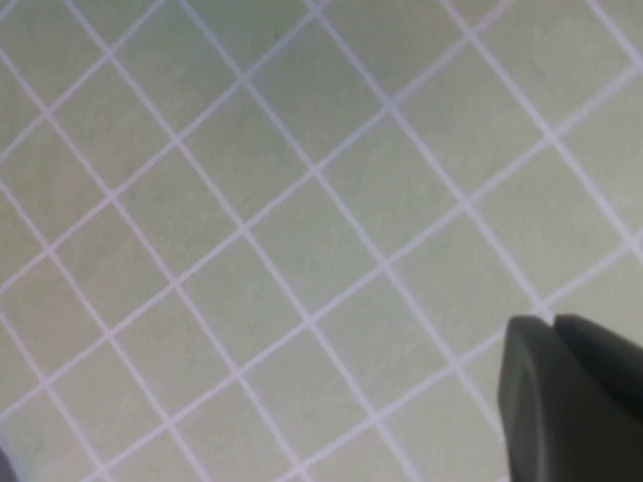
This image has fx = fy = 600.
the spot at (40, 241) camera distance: 27.7 cm
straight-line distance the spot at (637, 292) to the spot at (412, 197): 9.2 cm
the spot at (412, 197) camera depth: 24.5 cm
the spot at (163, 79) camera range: 26.1 cm
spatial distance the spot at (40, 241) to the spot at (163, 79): 9.3 cm
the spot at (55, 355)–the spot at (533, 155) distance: 22.6 cm
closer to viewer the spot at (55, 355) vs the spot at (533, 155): the spot at (533, 155)
